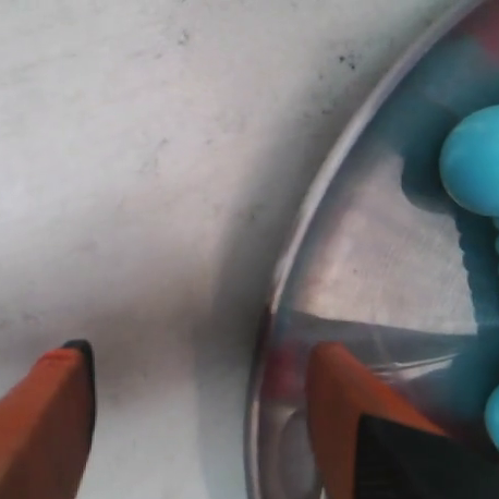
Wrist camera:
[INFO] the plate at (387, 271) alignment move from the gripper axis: 2.2 inches to the right; 0.2 inches up
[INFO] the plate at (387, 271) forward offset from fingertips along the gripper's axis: 2.0 inches
